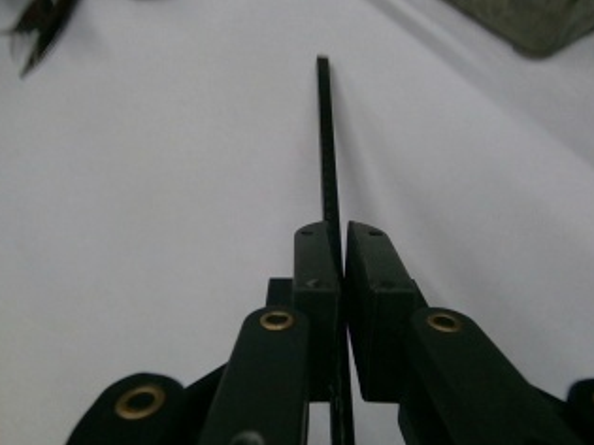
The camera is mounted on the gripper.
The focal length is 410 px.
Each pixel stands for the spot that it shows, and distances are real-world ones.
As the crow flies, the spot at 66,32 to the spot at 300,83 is 16 cm.
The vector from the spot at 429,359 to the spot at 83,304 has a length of 14 cm.
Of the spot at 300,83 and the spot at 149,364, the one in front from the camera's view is the spot at 149,364.
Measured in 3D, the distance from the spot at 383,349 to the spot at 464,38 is 19 cm.
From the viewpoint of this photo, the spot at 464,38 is 21 cm away.
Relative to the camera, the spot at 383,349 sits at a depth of 7 cm.
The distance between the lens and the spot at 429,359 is 6 cm.
